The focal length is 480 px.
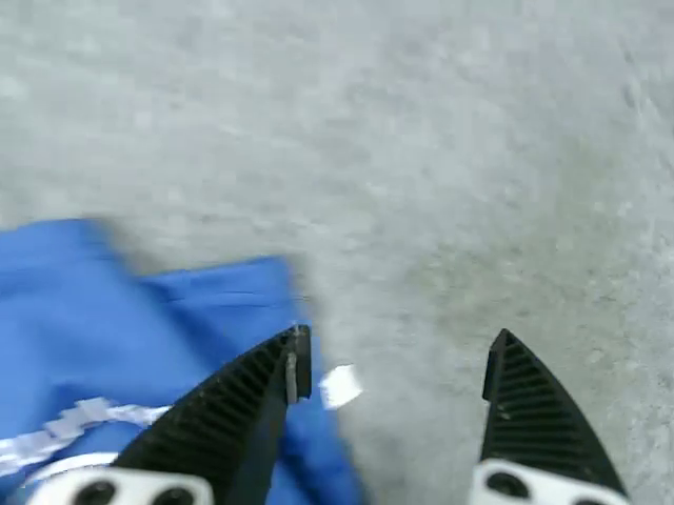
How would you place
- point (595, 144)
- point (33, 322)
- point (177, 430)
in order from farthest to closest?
point (595, 144), point (33, 322), point (177, 430)

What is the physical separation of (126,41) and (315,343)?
13.7cm

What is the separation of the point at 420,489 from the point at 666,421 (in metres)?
0.13

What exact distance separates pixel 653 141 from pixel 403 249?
122 mm

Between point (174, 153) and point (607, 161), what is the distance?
7.18 inches

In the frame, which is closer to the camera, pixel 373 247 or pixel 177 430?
pixel 177 430

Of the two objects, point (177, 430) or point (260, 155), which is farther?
point (260, 155)

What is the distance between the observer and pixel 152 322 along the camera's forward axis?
0.626 ft

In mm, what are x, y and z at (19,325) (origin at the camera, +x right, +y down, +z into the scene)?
(-117, 30, 184)

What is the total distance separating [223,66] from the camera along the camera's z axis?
0.599 ft

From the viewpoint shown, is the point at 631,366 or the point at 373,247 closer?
the point at 373,247

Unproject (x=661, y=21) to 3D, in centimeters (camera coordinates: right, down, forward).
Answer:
(14.5, -9.8, 20.5)

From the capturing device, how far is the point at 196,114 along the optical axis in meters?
0.18

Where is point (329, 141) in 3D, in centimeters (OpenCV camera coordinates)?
(0.1, -4.3, 19.2)

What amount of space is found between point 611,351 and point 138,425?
21.2 cm

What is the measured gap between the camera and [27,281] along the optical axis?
182mm

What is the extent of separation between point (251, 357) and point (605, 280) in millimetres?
178

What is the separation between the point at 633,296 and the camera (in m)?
0.22

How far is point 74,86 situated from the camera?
17.6 cm

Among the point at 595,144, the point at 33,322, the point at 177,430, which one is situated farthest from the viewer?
the point at 595,144

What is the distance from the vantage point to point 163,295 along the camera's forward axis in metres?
0.19

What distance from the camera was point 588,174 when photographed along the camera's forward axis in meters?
0.21

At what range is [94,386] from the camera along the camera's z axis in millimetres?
191
